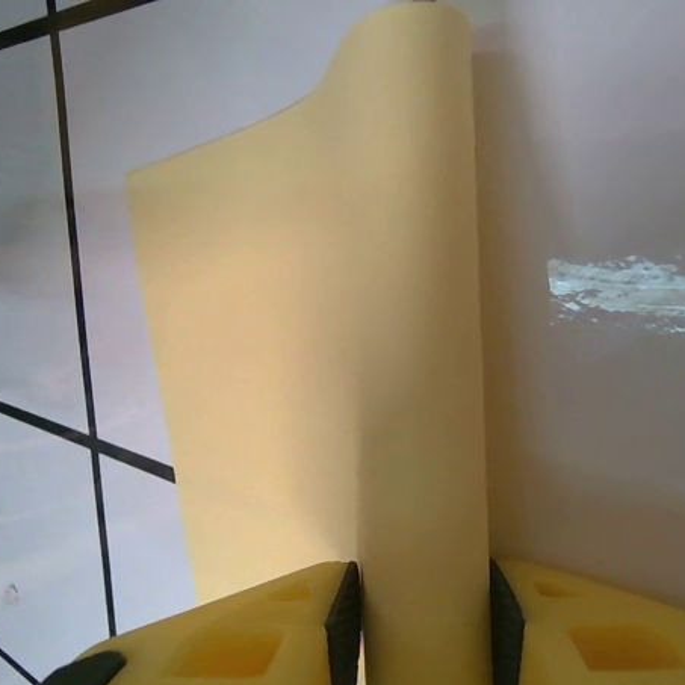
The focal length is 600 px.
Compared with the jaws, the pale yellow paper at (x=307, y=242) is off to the left.
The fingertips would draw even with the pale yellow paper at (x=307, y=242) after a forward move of 3 cm.
